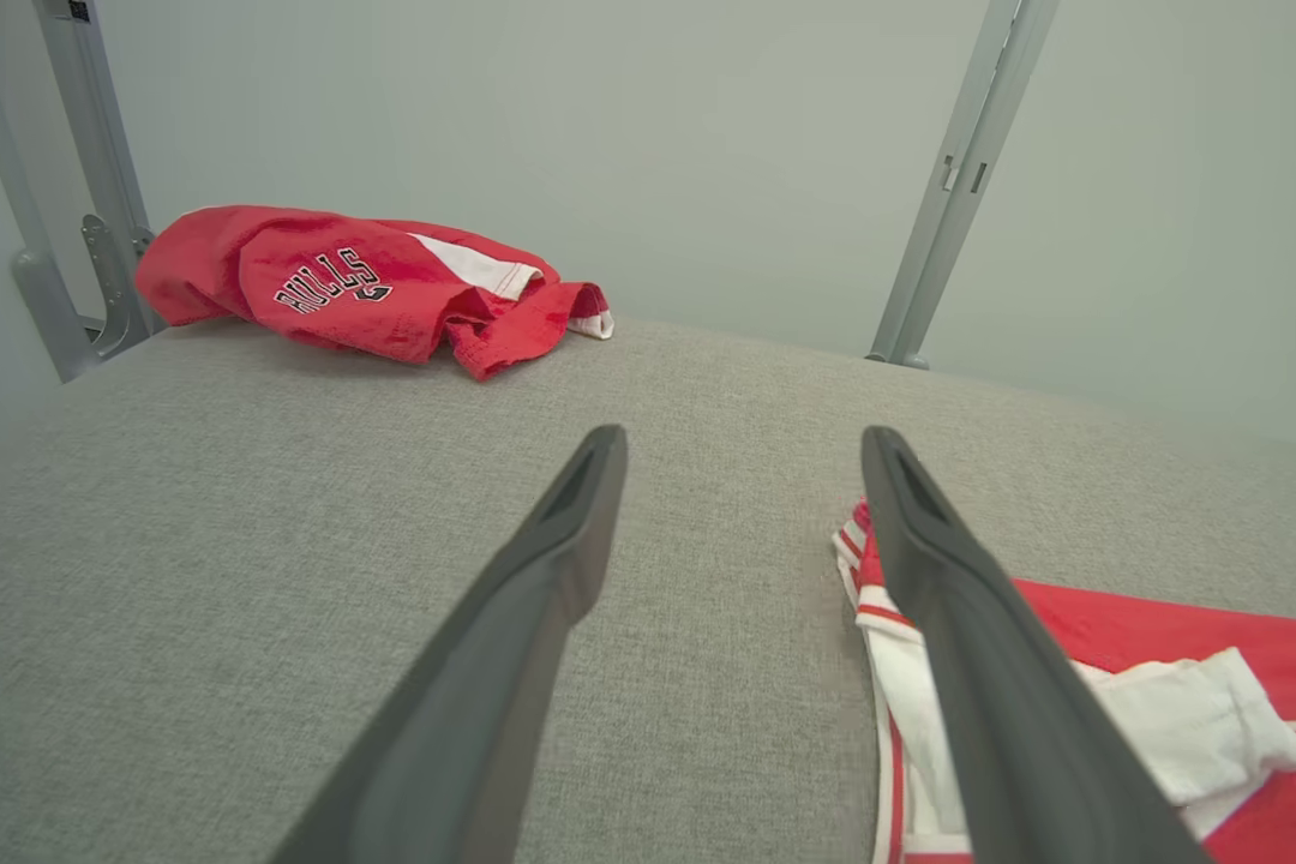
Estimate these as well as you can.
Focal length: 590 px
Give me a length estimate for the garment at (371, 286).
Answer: 28 cm
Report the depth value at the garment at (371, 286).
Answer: 34 cm
